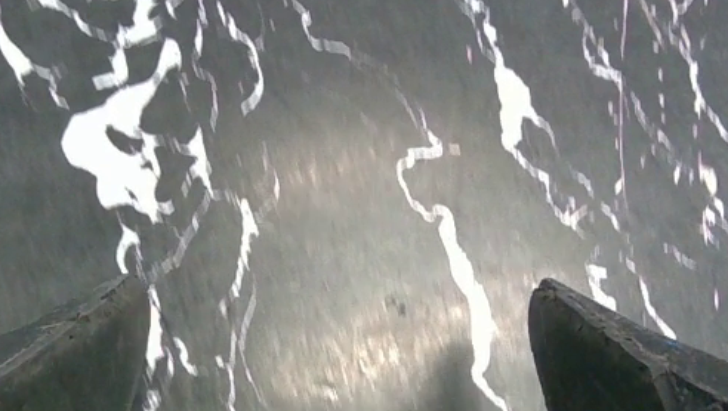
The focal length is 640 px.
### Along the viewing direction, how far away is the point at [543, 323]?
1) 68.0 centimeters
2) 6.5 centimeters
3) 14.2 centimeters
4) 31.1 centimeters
3)

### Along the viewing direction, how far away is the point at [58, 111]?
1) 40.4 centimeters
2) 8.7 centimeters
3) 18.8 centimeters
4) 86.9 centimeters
3)

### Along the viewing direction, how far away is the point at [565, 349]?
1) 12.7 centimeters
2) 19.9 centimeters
1)

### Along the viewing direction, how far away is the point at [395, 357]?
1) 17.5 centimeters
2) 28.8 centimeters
1)

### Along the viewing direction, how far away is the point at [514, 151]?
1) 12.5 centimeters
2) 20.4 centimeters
2)

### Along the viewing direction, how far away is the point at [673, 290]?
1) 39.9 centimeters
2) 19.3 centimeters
2)

